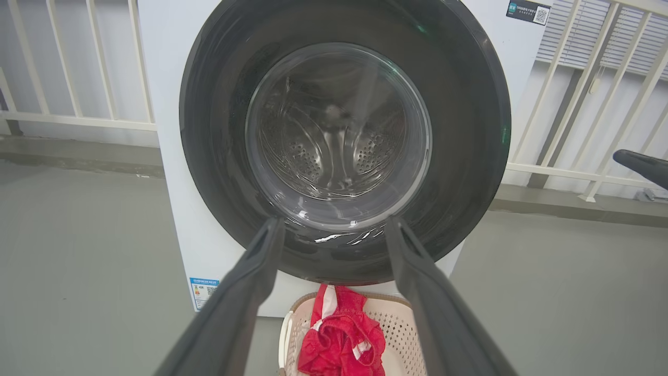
What is the direct line distance between the surface at (571, 157) and the surface at (553, 50)? Answer in cm. Answer in a sentence.

distance from the surface at (571, 157) to the surface at (553, 50) is roughly 66.0 cm

What is the direct line distance between the surface at (581, 317) and the surface at (230, 82)? Answer in cm. Answer in a sentence.

distance from the surface at (581, 317) to the surface at (230, 82) is roughly 132.2 cm

What is the direct line distance between the surface at (261, 85) and the surface at (59, 162)? Answer in cm. Answer in a sentence.

distance from the surface at (261, 85) to the surface at (59, 162) is roughly 142.9 cm

Let me know the depth of the surface at (56, 301). Answer in cm. Answer in a sentence.

Measured from the camera, the surface at (56, 301) is 62.0 cm away.

Find the difference in distance from the camera, the surface at (571, 157) versus the surface at (553, 50). Answer in cm. Answer in a sentence.

The surface at (571, 157) is more remote from the camera than the surface at (553, 50) by 26.3 cm.

Give me the depth of the surface at (59, 162). Answer in cm. Answer in a sentence.

The picture puts the surface at (59, 162) at a depth of 118.3 cm.

